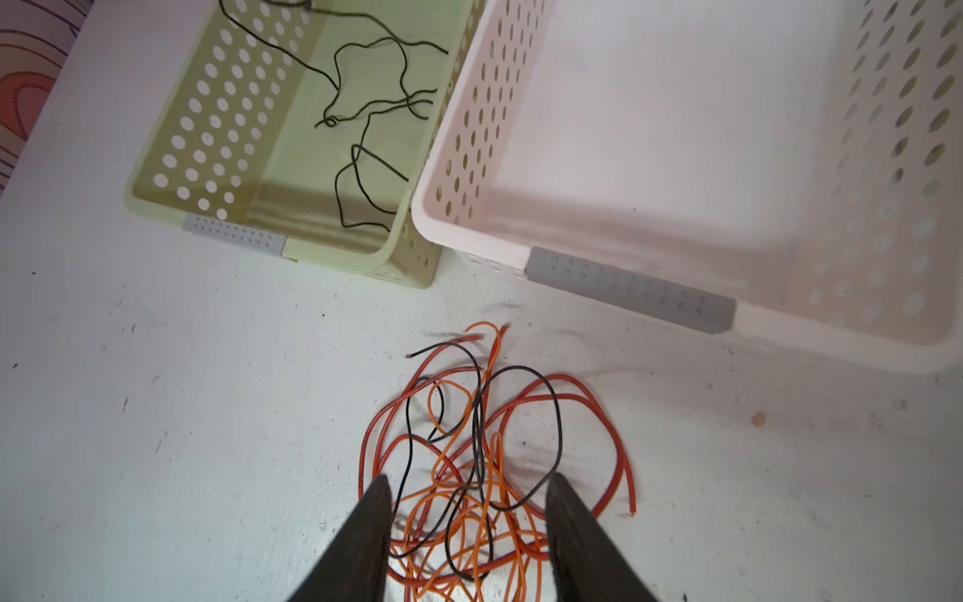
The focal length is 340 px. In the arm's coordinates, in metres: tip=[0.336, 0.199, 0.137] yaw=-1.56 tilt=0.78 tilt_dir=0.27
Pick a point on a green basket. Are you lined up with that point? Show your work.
Green basket: pixel (235, 170)
Going straight down, the gripper lands at: (509, 443)
Gap right in the picture: about -0.220 m
Gap up in the picture: about 0.203 m
Picture right, in the arm's axes = (cos(yaw), sin(yaw)) = (cos(-1.56), sin(-1.56)) = (0.011, -1.000)
Picture up, in the arm's axes = (-sin(yaw), cos(yaw)) = (1.000, 0.011)
Move = gap right * picture right + gap up * picture up = -0.220 * (0.011, -1.000) + 0.203 * (1.000, 0.011) = (0.201, 0.222) m
New position = tip + move = (0.336, 0.199) + (0.201, 0.222) = (0.537, 0.421) m
Distance to move = sqrt(0.201^2 + 0.222^2) = 0.299 m
Lined up (within 0.02 m)? 0.299 >= 0.02, so no
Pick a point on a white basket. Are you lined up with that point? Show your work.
White basket: pixel (717, 176)
Going straight down, the gripper lands at: (509, 443)
Gap right in the picture: about 0.141 m
Gap up in the picture: about 0.151 m
Picture right, in the arm's axes = (cos(yaw), sin(yaw)) = (cos(-1.56), sin(-1.56)) = (0.011, -1.000)
Picture up, in the arm's axes = (-sin(yaw), cos(yaw)) = (1.000, 0.011)
Move = gap right * picture right + gap up * picture up = 0.141 * (0.011, -1.000) + 0.151 * (1.000, 0.011) = (0.153, -0.139) m
New position = tip + move = (0.336, 0.199) + (0.153, -0.139) = (0.489, 0.060) m
Distance to move = sqrt(0.153^2 + (-0.139)^2) = 0.207 m
Lined up (within 0.02 m)? 0.207 >= 0.02, so no
